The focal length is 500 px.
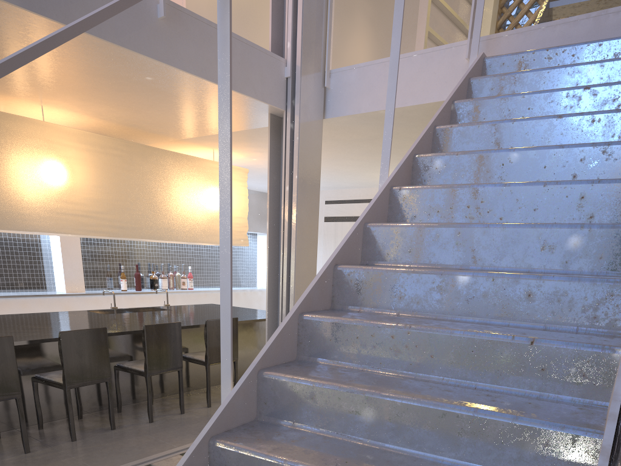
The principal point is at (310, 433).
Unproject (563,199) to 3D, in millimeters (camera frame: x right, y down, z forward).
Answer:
(494, -458, 975)

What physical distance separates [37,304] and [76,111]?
1292mm

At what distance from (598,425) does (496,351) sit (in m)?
0.19

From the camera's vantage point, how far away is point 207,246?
4172mm

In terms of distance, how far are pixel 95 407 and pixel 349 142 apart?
173 cm

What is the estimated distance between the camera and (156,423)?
2140 mm

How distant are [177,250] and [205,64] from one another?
97.1 inches

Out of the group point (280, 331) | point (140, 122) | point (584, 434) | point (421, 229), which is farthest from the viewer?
point (140, 122)

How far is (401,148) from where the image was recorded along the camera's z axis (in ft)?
8.08

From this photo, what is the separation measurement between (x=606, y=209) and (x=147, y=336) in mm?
1628

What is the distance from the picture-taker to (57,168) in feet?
6.77

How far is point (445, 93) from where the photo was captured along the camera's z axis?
1.71 m

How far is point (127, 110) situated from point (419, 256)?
5.47 ft

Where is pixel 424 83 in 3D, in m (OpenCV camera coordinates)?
(0.40, -1.23, 1.75)

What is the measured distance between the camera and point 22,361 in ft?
6.41

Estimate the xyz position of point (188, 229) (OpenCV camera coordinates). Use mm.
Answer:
(-646, -1078, 2638)

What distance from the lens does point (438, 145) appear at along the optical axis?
129 cm

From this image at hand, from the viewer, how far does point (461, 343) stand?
78 centimetres

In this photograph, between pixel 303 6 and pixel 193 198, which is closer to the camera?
pixel 303 6

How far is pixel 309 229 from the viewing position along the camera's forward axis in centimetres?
208

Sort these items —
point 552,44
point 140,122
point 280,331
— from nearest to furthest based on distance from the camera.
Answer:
point 280,331 < point 552,44 < point 140,122

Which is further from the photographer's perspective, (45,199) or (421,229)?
(45,199)
